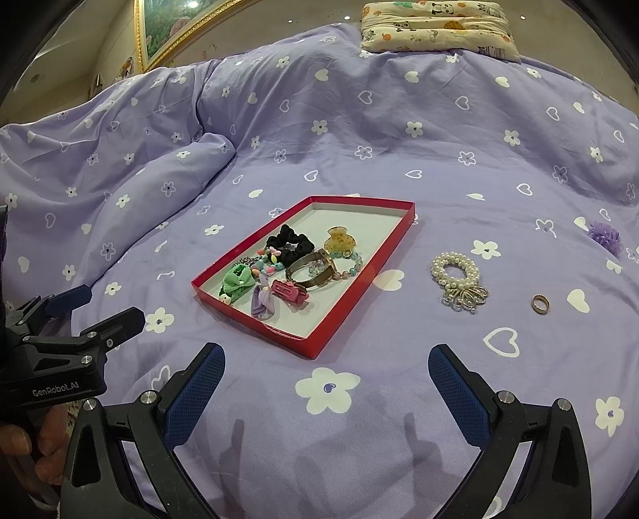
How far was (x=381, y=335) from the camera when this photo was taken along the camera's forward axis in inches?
8.27

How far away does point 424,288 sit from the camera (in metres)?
0.247

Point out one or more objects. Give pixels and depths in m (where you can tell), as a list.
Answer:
- green fabric hair tie (239,283)
- small brown ring (540,304)
- white floor (323,305)
- pink hair clip (289,294): 0.265 m
- bronze bangle (309,274)
- silver charm (459,279): 0.233 m

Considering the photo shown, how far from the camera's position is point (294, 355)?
20.2 cm

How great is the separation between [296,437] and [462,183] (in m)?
0.484

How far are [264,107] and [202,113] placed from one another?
327 millimetres

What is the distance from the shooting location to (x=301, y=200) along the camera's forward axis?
1.652 ft

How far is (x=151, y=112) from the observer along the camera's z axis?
603 mm

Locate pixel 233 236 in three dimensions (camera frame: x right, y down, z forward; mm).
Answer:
(-172, -70, 436)

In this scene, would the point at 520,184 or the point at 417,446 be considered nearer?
the point at 417,446

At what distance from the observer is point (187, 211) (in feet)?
1.982

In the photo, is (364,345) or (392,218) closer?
(364,345)

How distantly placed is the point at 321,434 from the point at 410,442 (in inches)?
2.22

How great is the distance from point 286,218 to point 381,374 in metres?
0.337

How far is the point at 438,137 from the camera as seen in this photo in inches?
18.51

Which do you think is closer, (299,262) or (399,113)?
(299,262)

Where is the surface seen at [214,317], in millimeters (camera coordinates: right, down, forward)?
(-135, 54, 277)

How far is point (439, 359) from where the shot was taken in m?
0.094
